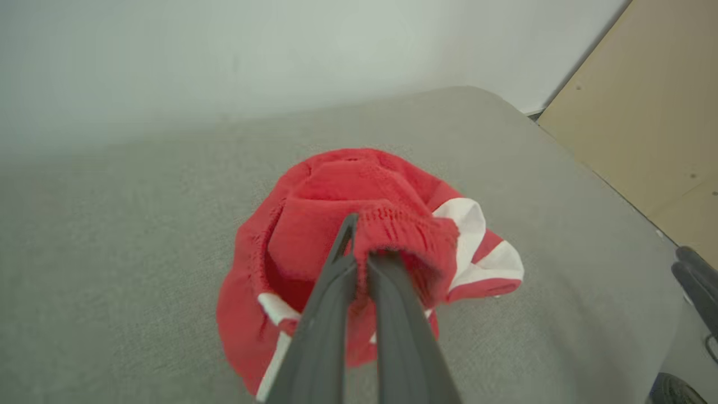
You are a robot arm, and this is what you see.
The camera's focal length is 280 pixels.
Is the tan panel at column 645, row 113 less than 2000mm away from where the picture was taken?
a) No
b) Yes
b)
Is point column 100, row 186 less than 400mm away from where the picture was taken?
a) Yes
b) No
a)
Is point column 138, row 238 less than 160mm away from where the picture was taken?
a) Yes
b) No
b)
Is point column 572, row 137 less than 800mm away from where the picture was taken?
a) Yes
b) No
b)
